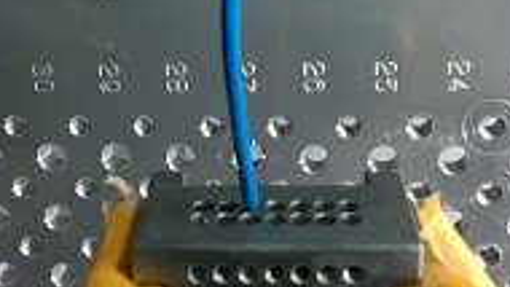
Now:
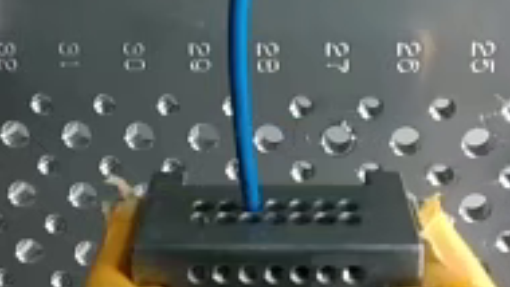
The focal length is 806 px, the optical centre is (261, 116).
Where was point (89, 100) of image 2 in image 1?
[0, 121]
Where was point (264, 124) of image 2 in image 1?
[175, 143]
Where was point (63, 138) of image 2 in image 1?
out of view
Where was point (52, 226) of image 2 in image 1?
out of view
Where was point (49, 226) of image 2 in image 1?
out of view
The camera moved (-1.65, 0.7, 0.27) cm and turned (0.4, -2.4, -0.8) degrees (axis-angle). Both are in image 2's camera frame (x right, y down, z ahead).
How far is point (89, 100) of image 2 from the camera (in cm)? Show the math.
Same point in image 1: (0, 121)
Lens distortion: small
Without the rotation = (0, 121) rotated by (-0.4, 2.4, 0.8) degrees = (37, 123)
Shift in x = 37 - 89 = -52 px
Pixels from centre = 37 - 261 = -224 px
Depth = (focal length * move right - pixels from centre * move ahead) / shift = (806 * (-1.65) - (-224) * 0.27) / (-52) = (-1329.9 - (-60.48)) / (-52) = -1269.42 / (-52) = 24.4 cm
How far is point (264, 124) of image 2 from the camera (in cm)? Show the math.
Same point in image 1: (175, 143)
Lens distortion: small
Without the rotation = (175, 143) rotated by (-0.4, 2.4, 0.8) degrees = (209, 148)
Shift in x = 209 - 264 = -55 px
Pixels from centre = 209 - 261 = -52 px
Depth = (focal length * move right - pixels from centre * move ahead) / shift = (806 * (-1.65) - (-52) * 0.27) / (-55) = (-1329.9 - (-14.04)) / (-55) = -1315.86 / (-55) = 23.9 cm
